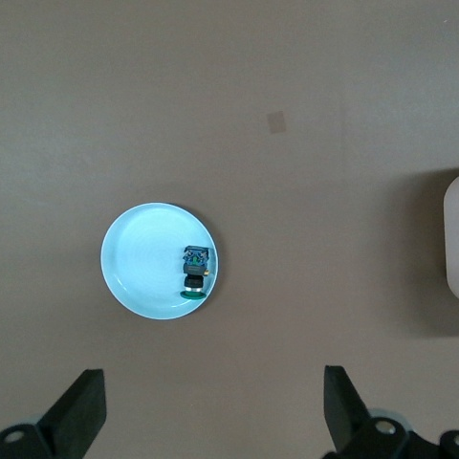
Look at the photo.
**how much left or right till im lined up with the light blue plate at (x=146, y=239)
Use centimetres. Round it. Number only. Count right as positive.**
-14

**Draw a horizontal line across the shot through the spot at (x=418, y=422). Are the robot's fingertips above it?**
yes

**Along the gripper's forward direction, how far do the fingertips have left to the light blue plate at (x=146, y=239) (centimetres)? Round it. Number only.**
42

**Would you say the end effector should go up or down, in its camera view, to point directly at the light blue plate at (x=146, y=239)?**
up

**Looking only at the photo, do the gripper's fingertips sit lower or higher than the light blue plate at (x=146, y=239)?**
lower

